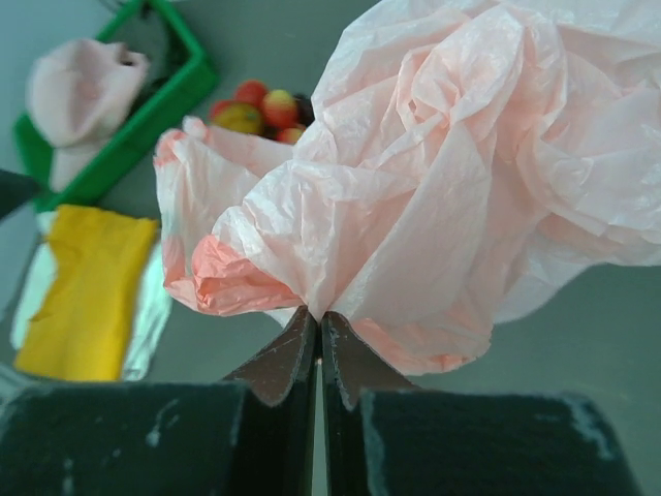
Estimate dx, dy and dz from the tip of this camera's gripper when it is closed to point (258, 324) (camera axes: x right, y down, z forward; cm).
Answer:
(-8.4, 7.0, 34.7)

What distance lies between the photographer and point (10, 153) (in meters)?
0.74

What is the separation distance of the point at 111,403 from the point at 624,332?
42.1cm

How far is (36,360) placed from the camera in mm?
596

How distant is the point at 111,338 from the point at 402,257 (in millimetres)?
511

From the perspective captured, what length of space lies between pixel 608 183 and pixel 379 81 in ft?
0.32

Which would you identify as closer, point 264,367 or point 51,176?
point 264,367

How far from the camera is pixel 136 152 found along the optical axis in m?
0.65

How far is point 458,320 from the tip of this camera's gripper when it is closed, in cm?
5.5

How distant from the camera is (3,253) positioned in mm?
754

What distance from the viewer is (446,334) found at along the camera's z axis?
160mm

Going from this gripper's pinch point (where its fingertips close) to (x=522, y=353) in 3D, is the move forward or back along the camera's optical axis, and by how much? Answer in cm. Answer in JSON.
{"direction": "forward", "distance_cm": 22.6}

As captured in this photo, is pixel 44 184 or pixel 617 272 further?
pixel 44 184

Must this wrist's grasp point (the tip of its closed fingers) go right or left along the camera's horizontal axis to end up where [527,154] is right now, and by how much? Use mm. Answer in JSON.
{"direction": "right", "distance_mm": 79}

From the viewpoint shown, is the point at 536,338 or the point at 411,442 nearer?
the point at 411,442

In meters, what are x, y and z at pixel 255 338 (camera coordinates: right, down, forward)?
(-0.091, 0.106, 0.493)

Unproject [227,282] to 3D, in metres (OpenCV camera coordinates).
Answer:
(-0.038, 0.011, 0.149)

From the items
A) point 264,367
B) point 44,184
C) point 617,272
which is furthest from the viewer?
point 44,184

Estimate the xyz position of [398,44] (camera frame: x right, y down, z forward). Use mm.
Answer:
(27, -82, 160)

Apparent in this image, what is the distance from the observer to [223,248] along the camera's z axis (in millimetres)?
148

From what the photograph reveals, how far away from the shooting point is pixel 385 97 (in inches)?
6.26

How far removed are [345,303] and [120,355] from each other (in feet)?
1.64

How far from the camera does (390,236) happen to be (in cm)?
13.4

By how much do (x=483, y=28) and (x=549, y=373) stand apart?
1.049 ft

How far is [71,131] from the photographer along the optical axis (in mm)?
580

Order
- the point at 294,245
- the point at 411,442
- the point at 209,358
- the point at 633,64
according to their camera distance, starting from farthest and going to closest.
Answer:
1. the point at 209,358
2. the point at 633,64
3. the point at 294,245
4. the point at 411,442

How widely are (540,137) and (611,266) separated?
279mm
